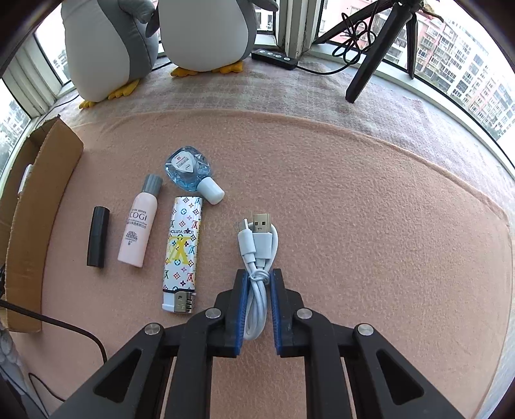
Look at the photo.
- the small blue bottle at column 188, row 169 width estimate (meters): 0.026
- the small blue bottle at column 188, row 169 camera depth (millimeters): 135
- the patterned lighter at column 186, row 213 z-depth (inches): 5.2
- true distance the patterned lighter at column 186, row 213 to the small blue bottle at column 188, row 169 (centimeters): 3.3
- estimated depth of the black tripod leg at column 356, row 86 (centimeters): 16.9
